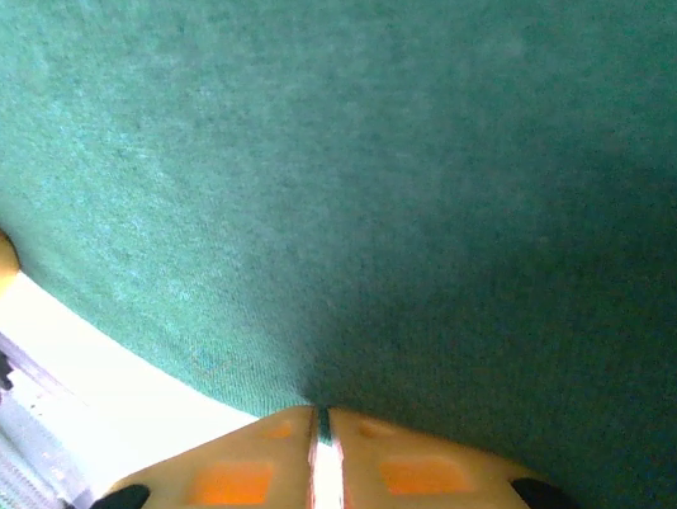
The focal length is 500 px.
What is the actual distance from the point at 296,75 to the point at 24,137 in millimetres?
90

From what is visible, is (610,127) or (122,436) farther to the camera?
(122,436)

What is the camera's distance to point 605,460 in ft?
0.208

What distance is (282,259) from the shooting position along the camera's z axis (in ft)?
0.251

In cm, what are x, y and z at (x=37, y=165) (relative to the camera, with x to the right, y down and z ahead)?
(-7.4, -2.2, 11.8)

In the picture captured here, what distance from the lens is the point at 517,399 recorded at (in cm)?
6.6

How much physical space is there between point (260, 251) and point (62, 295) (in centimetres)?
11.8

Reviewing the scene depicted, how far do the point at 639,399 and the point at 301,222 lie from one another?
0.046 meters

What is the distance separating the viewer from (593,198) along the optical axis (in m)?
0.046

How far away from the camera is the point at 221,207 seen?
79 mm

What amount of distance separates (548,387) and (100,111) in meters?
0.086

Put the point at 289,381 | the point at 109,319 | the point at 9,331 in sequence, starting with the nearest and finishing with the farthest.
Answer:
the point at 289,381 → the point at 109,319 → the point at 9,331

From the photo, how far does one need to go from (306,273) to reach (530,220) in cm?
3.5

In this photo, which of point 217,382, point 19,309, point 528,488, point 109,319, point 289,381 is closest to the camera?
point 528,488

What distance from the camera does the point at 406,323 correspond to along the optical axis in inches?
2.72

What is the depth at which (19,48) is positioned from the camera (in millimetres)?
92

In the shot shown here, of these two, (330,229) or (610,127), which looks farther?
(330,229)

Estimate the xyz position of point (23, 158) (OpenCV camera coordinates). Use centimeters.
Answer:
(-7.9, -2.4, 12.0)

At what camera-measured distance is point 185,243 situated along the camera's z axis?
93 millimetres

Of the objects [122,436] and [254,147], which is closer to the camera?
[254,147]

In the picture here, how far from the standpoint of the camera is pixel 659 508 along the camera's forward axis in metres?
0.062

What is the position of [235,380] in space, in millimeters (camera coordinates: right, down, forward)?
(-24, 30, 117)

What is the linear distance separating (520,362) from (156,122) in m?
0.065
